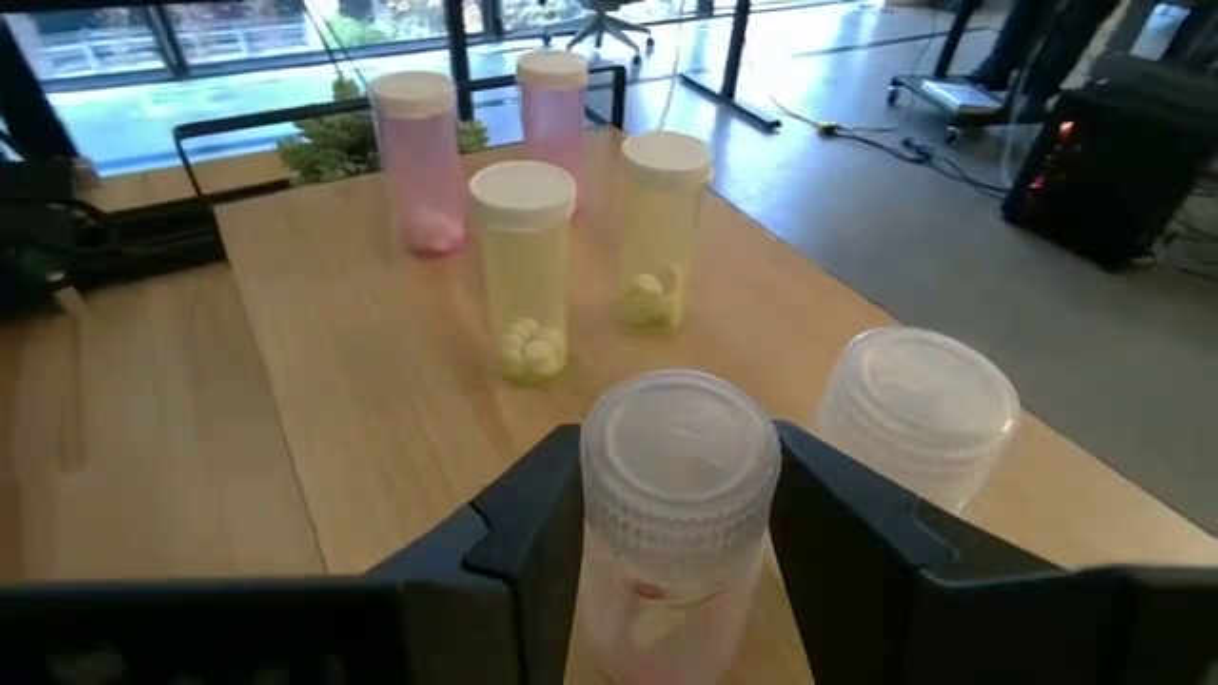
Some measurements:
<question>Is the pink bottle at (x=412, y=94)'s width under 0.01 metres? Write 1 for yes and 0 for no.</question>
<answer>0</answer>
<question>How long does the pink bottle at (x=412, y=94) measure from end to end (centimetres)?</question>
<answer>About 6.3 centimetres, I think.</answer>
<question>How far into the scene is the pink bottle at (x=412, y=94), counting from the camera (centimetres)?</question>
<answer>Approximately 19.6 centimetres.</answer>
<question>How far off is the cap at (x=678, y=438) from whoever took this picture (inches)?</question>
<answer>Somewhere near 3.7 inches.</answer>
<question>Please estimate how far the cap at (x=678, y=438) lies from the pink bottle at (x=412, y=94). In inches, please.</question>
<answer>Around 6.2 inches, point to point.</answer>
